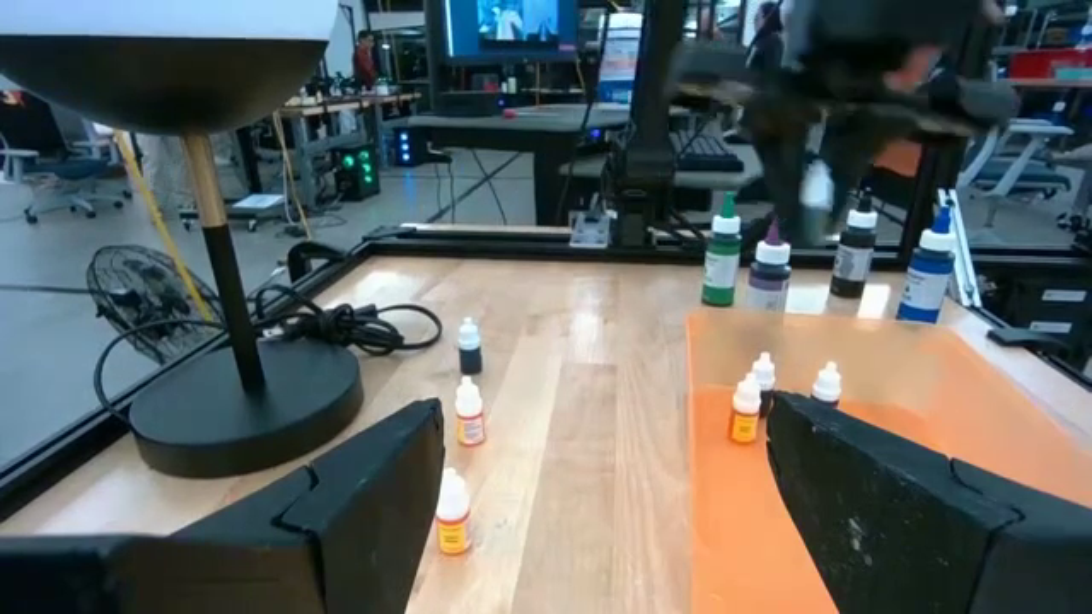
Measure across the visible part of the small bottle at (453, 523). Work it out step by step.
Physical size ≈ 4.6 cm
Edge pixels: (453, 468), (453, 555)
Size in the image = 555 − 468 = 87 px
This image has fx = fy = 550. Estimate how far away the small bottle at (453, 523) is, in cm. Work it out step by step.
Depth = focal length × physical size ÷ size in the image = 550 × 4.6 ÷ 87 = 29.1 cm
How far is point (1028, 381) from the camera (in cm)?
44.8
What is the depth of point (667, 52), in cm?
60.4
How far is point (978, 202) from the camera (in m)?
3.43
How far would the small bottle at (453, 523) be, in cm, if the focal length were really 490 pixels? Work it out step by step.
Depth = focal length × physical size ÷ size in the image = 490 × 4.6 ÷ 87 = 25.9 cm
